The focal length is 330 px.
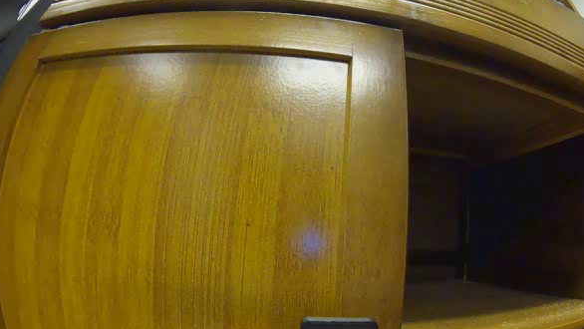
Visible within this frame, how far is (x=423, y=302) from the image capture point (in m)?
0.31

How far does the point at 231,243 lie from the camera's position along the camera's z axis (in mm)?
144

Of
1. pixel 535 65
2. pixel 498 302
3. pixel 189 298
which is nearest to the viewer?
pixel 189 298

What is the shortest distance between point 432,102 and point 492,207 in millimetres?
317

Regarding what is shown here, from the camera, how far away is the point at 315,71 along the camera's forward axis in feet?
0.55

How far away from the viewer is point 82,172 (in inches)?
5.73

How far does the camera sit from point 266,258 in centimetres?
14.3

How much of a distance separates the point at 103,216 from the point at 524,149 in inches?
17.22

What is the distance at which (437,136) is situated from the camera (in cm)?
36.0

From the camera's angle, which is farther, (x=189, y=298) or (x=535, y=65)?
(x=535, y=65)

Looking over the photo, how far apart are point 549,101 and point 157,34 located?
28.9 cm

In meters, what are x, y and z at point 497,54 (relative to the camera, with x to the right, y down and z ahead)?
(0.143, -0.096, 0.183)

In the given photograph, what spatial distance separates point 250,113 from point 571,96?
0.856 ft

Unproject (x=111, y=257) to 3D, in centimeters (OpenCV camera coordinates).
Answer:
(-9.3, 4.9, 13.6)

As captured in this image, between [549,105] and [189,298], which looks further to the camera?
[549,105]

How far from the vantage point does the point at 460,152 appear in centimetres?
41.5

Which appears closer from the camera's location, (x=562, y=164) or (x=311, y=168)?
(x=311, y=168)

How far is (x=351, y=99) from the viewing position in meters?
0.17

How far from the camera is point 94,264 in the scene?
0.13 metres

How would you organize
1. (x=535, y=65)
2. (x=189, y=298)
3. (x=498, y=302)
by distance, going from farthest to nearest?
(x=498, y=302), (x=535, y=65), (x=189, y=298)

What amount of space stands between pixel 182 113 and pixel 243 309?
0.12m

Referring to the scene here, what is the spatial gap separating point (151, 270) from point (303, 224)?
80mm

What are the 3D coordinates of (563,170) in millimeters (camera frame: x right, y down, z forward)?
(326, -3, 284)
